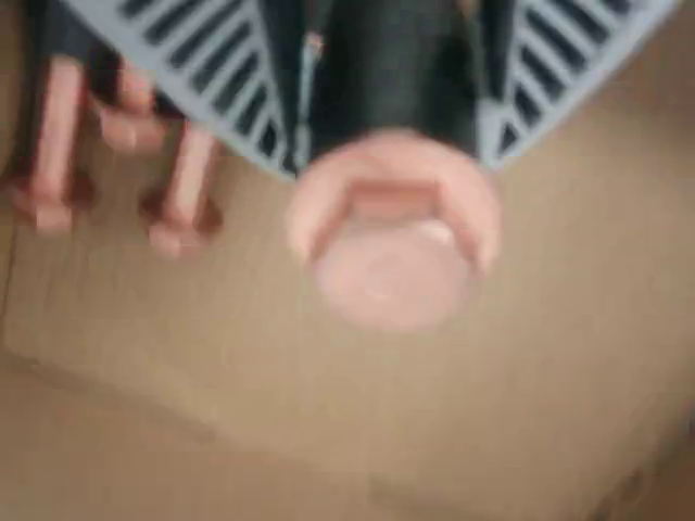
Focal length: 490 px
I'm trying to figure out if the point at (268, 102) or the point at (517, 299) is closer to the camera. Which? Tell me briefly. The point at (268, 102) is closest.
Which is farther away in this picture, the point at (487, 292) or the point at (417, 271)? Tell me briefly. The point at (487, 292) is more distant.
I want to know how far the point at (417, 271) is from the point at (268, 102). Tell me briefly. I'd say 5.2 cm.
